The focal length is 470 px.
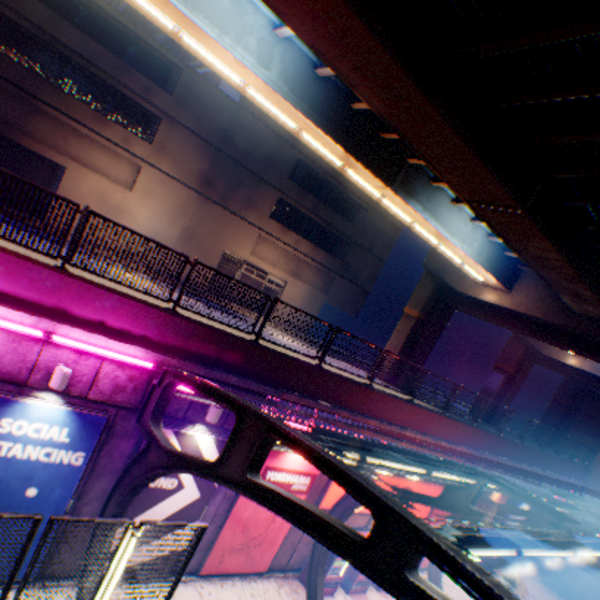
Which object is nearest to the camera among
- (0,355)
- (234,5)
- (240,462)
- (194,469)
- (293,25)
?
(240,462)

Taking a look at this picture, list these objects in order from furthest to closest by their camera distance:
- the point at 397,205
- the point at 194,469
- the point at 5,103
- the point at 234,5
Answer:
the point at 5,103
the point at 397,205
the point at 234,5
the point at 194,469

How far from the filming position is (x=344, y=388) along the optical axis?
14.0m

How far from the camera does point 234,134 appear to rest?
3183 centimetres

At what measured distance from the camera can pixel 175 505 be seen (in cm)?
1140

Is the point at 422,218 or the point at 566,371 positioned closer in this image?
the point at 422,218

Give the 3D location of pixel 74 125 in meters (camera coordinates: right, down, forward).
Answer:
(-12.44, -9.36, 26.20)

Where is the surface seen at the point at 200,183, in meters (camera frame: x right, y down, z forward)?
(-6.59, -7.40, 31.34)

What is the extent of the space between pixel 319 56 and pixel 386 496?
10.3 meters

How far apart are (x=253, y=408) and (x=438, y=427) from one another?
1261 centimetres

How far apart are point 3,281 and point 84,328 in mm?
1631

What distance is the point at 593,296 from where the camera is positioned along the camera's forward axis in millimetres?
19805

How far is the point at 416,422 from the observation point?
1683 centimetres

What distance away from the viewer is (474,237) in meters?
23.1

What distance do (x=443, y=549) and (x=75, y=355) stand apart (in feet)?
24.9

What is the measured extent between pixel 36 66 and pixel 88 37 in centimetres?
318

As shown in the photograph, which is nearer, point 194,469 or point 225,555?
point 194,469

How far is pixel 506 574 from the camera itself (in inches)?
883

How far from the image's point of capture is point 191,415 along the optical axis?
11040 millimetres

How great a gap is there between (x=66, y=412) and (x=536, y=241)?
15466mm

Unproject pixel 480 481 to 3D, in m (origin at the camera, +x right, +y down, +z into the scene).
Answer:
(4.31, 4.43, 11.25)

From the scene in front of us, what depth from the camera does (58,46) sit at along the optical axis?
981 inches

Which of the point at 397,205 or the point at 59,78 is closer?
the point at 397,205
